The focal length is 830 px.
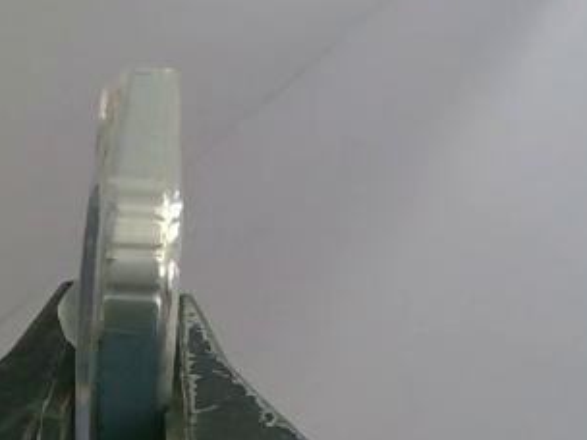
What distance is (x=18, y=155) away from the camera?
2.616ft

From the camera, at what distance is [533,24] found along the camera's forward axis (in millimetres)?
934

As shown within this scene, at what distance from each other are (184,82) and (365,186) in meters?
0.23

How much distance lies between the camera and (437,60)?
0.95 meters

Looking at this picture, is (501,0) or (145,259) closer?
(145,259)

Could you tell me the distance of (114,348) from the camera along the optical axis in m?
0.10

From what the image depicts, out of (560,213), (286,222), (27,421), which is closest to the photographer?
(27,421)

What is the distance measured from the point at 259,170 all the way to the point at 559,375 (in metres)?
0.38

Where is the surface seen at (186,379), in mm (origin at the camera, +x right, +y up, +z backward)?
(-13, -19, -100)

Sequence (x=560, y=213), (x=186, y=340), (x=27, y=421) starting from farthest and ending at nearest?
1. (x=560, y=213)
2. (x=186, y=340)
3. (x=27, y=421)

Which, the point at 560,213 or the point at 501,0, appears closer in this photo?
the point at 560,213

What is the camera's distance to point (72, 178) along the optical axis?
87.2cm

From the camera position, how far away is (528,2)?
3.100 ft

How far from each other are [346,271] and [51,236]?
333 mm

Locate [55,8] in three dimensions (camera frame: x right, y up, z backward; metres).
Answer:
(-0.209, 0.184, -0.695)

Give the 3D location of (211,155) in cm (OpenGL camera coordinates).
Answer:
(-10.1, 7.8, -98.9)

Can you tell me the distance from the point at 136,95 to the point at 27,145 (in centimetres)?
71.2

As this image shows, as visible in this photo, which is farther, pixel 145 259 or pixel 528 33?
pixel 528 33

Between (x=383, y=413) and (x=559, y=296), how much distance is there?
0.656 ft

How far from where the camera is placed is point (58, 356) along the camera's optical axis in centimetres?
10.7

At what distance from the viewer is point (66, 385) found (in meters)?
0.10

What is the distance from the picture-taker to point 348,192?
92.4cm

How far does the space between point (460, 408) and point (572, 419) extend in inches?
3.77
